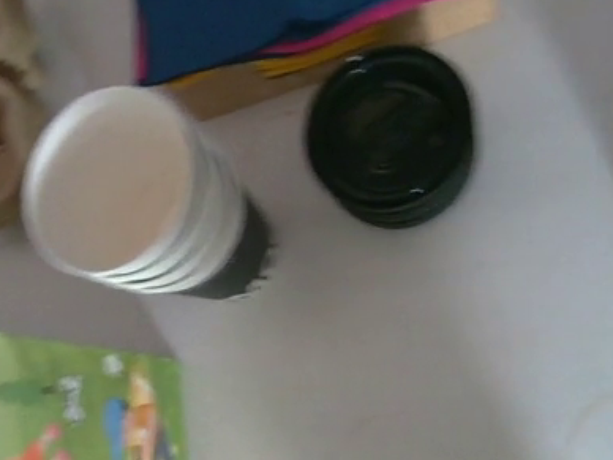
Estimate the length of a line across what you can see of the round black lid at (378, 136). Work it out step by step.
Real size ≈ 8.6 cm
Edges: (307, 136), (473, 136)
Size in the image = 473 − 307 = 166 px
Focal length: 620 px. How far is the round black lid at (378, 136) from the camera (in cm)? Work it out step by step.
Depth = focal length × real size / size in the image = 620 × 8.6 / 166 = 32.1 cm
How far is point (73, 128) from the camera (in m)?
0.29
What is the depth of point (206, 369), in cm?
41.6
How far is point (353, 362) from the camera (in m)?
0.38
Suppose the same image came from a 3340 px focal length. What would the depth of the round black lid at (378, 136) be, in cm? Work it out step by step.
Depth = focal length × real size / size in the image = 3340 × 8.6 / 166 = 173.0 cm
